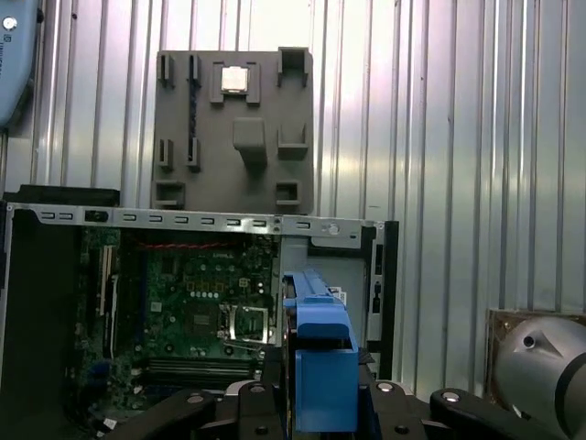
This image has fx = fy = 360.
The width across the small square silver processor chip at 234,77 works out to 1.3in.
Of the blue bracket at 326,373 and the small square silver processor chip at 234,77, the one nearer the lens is the blue bracket.
